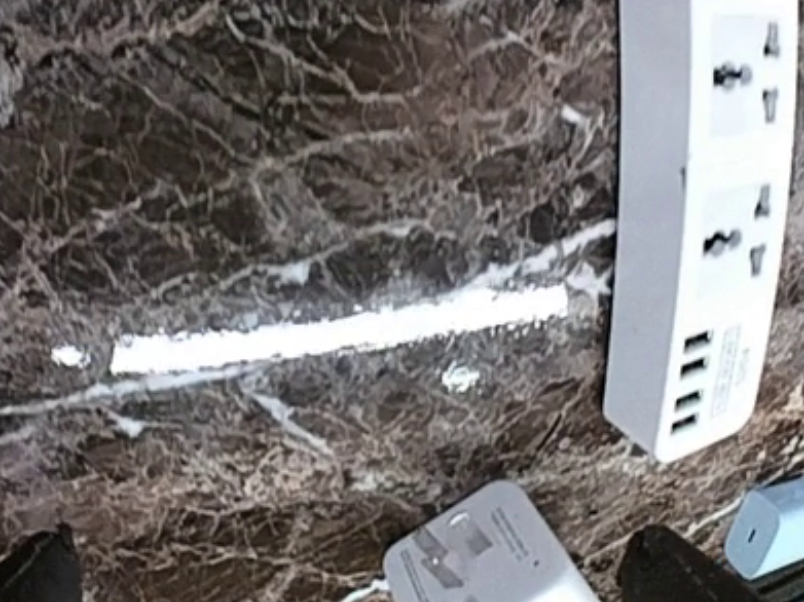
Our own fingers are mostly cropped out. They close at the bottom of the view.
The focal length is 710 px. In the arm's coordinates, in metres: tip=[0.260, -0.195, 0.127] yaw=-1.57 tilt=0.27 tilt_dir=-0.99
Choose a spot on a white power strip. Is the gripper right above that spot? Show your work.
White power strip: at (710, 31)
Spot straight below the gripper: (264, 290)
Offset right in the image ≈ 0.119 m
Offset up in the image ≈ 0.074 m
Image right, in the arm's axes = (cos(yaw), sin(yaw)) = (cos(-1.57), sin(-1.57)) = (0.001, -1.000)
Image up, in the arm's axes = (-sin(yaw), cos(yaw)) = (1.000, 0.001)
Move = offset right × image right + offset up × image up = 0.119 × (0.001, -1.000) + 0.074 × (1.000, 0.001) = (0.074, -0.119) m
New position = tip + move = (0.260, -0.195) + (0.074, -0.119) = (0.334, -0.314) m
Length of the move = √(0.074² + (-0.119)²) = 0.140 m
Lined up (within 0.02 m)? 0.140 ≥ 0.02, so no
